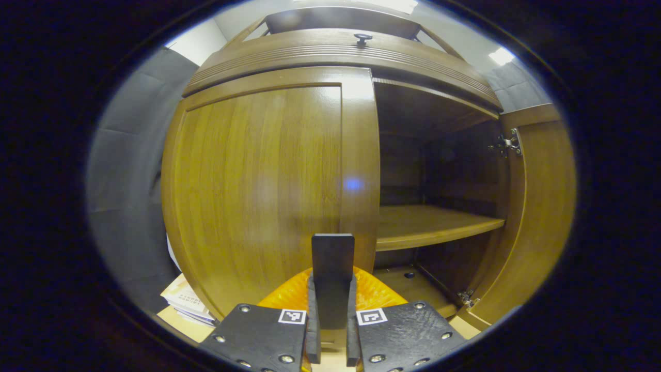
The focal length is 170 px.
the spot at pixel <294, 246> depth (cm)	16.1
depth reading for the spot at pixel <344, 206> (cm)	15.6
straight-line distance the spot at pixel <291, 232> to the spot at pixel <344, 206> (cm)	6.1
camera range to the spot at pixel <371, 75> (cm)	14.8
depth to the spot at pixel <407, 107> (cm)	24.1
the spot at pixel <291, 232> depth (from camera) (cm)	16.0
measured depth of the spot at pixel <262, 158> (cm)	15.7
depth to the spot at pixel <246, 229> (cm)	16.1
